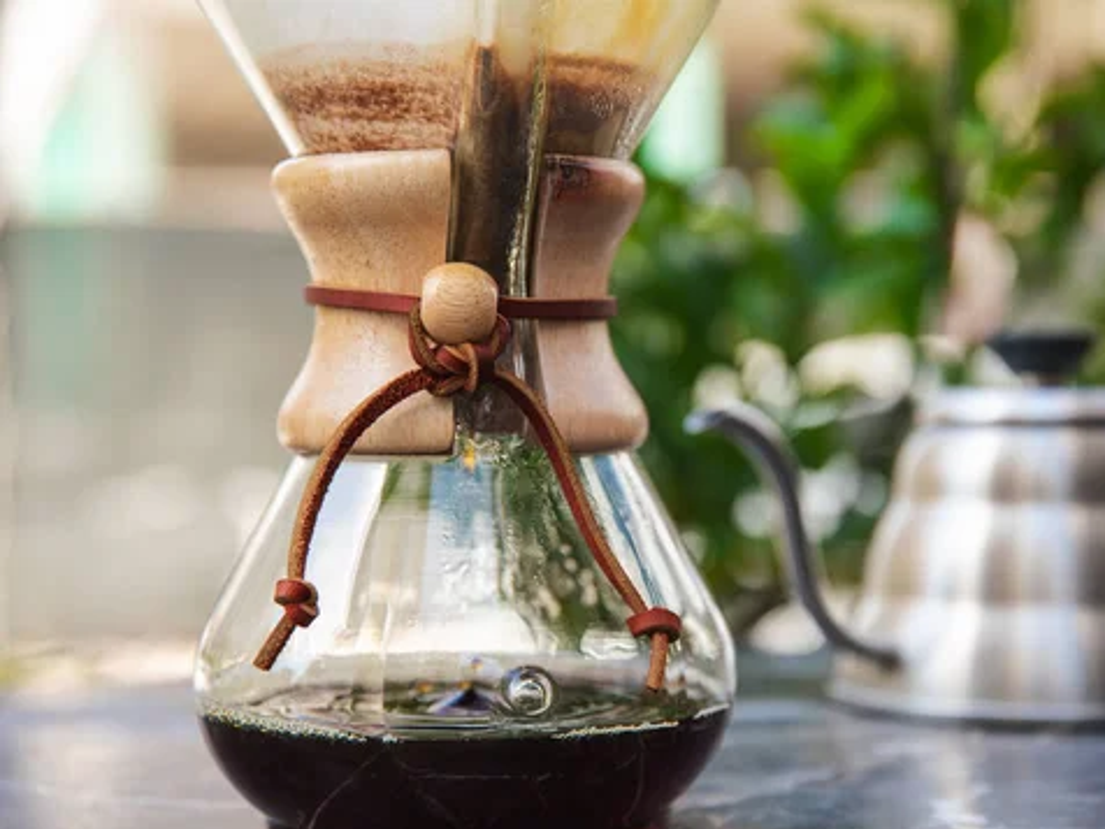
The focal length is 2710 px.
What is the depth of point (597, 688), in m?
0.74
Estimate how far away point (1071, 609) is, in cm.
95.6
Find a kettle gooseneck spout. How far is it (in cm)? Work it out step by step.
Pixel: (792, 516)
Edge pixels: (730, 407), (885, 667)
Apparent span = √((885 − 730)² + (667 − 407)²) = 303 px
Real span ≈ 10.7 cm
Depth = focal length × real span ÷ apparent span = 2710 × 10.7 ÷ 303 = 95.7 cm
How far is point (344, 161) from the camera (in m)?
0.73
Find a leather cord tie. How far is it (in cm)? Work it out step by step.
Pixel: (451, 381)
Edge pixels: (386, 293), (651, 688)
Apparent span = √((651 − 386)² + (688 − 293)²) = 476 px
Real span ≈ 12.5 cm
Depth = focal length × real span ÷ apparent span = 2710 × 12.5 ÷ 476 = 71.2 cm
